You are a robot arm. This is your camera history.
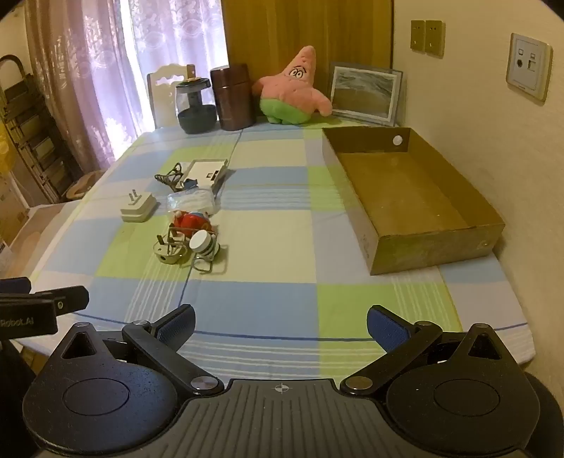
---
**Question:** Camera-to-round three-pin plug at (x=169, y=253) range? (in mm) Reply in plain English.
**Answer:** The camera is separated from the round three-pin plug at (x=169, y=253) by 353 millimetres.

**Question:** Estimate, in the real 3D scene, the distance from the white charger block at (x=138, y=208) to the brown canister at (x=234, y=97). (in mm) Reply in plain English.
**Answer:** The white charger block at (x=138, y=208) and the brown canister at (x=234, y=97) sit about 427 millimetres from each other.

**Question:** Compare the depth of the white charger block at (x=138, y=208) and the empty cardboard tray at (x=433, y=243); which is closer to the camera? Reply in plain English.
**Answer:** Of the white charger block at (x=138, y=208) and the empty cardboard tray at (x=433, y=243), the camera is closer to the empty cardboard tray.

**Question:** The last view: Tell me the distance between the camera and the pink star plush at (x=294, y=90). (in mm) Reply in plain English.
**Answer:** Judging by eye, the pink star plush at (x=294, y=90) is 611 millimetres from the camera.

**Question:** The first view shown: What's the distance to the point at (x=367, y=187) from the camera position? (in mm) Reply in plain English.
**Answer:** Looking through the camera, the point at (x=367, y=187) is about 450 millimetres away.

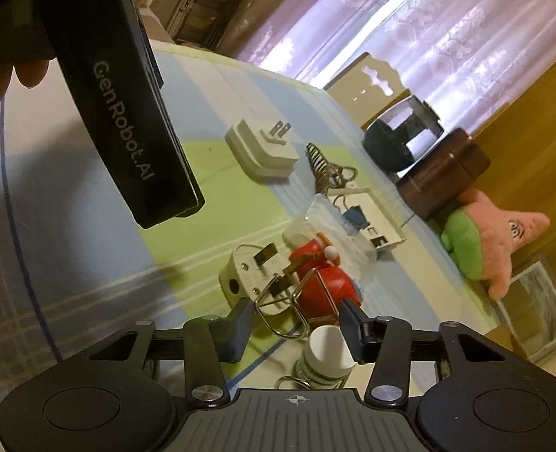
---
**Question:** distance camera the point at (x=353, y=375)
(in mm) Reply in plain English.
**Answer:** The distance from the camera to the point at (x=353, y=375) is 170 millimetres.

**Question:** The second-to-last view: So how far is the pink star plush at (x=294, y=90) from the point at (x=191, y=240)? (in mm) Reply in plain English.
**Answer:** The estimated distance from the point at (x=191, y=240) to the pink star plush at (x=294, y=90) is 503 millimetres.

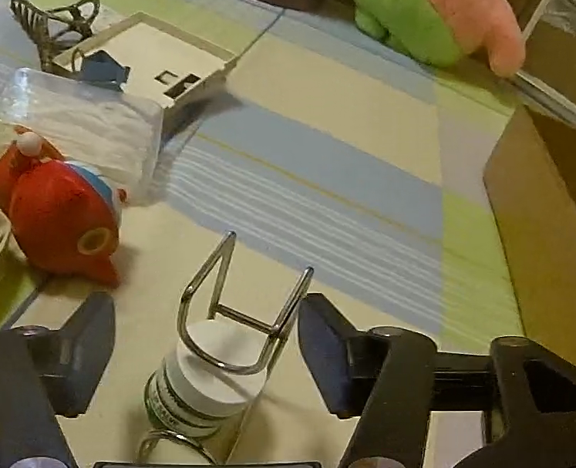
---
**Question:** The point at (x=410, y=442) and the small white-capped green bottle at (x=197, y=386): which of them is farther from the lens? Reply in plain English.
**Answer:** Comparing the point at (x=410, y=442) with the small white-capped green bottle at (x=197, y=386), the object at greater depth is the small white-capped green bottle at (x=197, y=386).

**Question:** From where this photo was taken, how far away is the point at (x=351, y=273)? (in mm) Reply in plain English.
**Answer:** From where the picture was taken, the point at (x=351, y=273) is about 284 millimetres away.

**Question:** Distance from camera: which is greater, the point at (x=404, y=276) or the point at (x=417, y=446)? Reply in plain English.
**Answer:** Seen from the camera, of the point at (x=404, y=276) and the point at (x=417, y=446) the further one is the point at (x=404, y=276).

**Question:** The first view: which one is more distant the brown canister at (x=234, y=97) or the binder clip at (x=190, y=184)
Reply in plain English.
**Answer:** Measured from the camera, the farther of the brown canister at (x=234, y=97) and the binder clip at (x=190, y=184) is the brown canister.

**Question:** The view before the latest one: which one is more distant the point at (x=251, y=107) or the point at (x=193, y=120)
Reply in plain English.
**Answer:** Seen from the camera, of the point at (x=251, y=107) and the point at (x=193, y=120) the further one is the point at (x=251, y=107).

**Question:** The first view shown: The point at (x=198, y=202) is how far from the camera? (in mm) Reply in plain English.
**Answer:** The distance from the camera to the point at (x=198, y=202) is 429 millimetres.

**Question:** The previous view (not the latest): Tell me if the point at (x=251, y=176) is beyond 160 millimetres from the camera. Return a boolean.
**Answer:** True

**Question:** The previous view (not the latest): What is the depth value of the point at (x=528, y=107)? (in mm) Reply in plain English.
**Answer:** Relative to the camera, the point at (x=528, y=107) sits at a depth of 461 millimetres.

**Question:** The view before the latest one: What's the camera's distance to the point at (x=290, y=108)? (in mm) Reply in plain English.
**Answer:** The depth of the point at (x=290, y=108) is 439 millimetres.

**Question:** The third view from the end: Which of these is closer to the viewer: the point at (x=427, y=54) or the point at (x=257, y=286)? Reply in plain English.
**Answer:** For the point at (x=427, y=54) versus the point at (x=257, y=286), closer to the camera is the point at (x=257, y=286).

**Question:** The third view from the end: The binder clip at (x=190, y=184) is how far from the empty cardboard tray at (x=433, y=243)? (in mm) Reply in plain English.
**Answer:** Straight-line distance, the empty cardboard tray at (x=433, y=243) to the binder clip at (x=190, y=184): 402 millimetres.

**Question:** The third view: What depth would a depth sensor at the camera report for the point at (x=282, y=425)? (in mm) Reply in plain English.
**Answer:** Measured from the camera, the point at (x=282, y=425) is 203 millimetres away.

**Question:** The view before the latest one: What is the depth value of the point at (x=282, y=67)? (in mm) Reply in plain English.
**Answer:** The picture puts the point at (x=282, y=67) at a depth of 1649 millimetres.

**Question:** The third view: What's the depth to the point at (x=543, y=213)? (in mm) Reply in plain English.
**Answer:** From where the picture was taken, the point at (x=543, y=213) is about 310 millimetres away.

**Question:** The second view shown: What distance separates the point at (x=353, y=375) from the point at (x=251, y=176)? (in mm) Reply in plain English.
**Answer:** The real-world distance between the point at (x=353, y=375) and the point at (x=251, y=176) is approximately 173 millimetres.

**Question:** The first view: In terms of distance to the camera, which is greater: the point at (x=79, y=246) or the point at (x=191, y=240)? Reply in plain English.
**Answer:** Between the point at (x=79, y=246) and the point at (x=191, y=240), the greater distance from the camera belongs to the point at (x=79, y=246).

